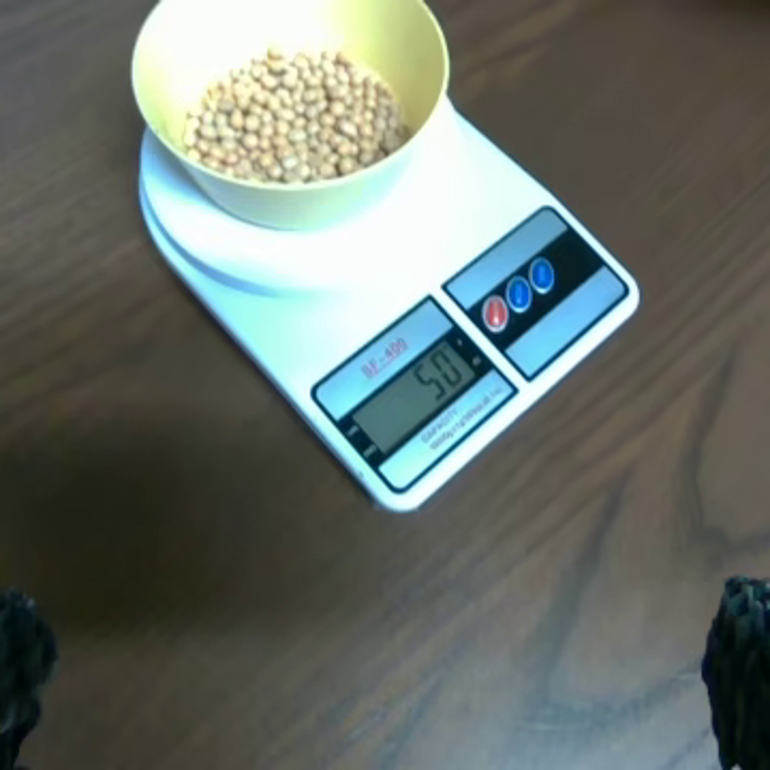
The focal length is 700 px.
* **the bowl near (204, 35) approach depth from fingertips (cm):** 24.5
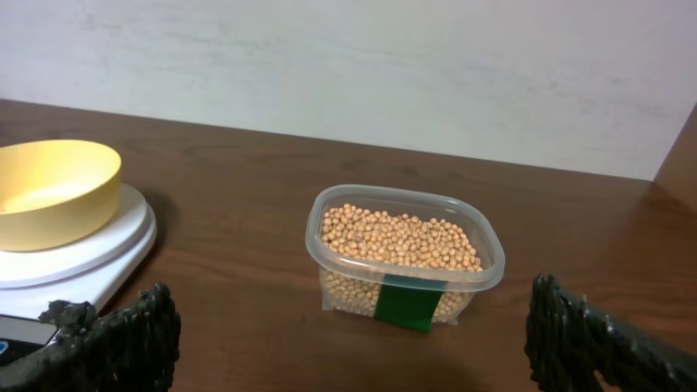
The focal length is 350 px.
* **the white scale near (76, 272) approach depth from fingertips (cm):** 14.5
